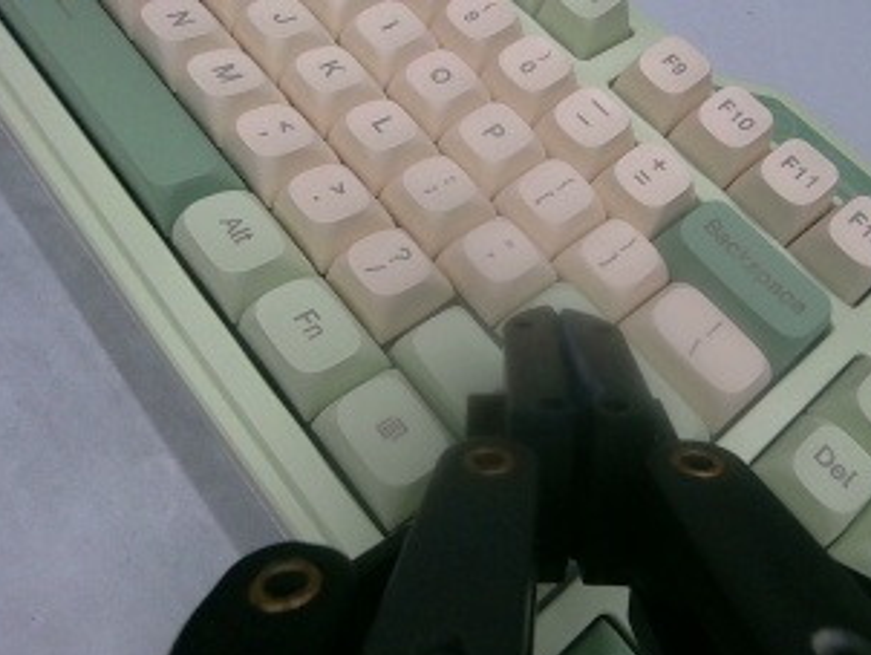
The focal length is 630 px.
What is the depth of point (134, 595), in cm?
10.8
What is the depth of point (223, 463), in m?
0.121
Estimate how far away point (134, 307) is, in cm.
11.3
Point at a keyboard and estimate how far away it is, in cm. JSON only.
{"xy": [353, 174], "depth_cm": 12.4}
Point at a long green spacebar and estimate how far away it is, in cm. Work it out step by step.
Pixel: (160, 151)
Edge pixels: (81, 121), (152, 67)
Size in the image = √((152 - 81)² + (121 - 67)²) = 89 px
Real size ≈ 1.8 cm
Distance = focal length · real size / size in the image = 630 · 1.8 / 89 = 12.7 cm
